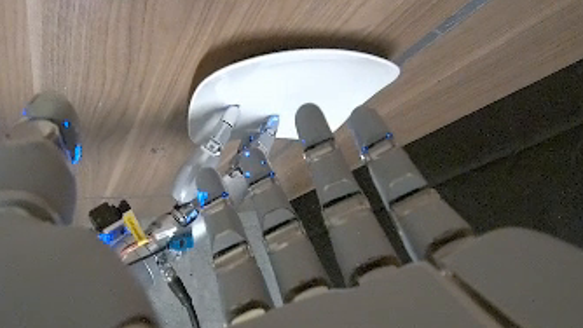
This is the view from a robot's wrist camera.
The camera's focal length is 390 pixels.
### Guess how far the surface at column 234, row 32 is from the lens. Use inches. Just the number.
14.3

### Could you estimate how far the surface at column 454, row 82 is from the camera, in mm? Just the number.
567

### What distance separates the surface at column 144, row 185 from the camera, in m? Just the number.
0.751

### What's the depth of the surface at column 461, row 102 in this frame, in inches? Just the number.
25.4

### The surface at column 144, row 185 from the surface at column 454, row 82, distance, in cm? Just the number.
56.6

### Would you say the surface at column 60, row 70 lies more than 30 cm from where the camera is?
Yes.

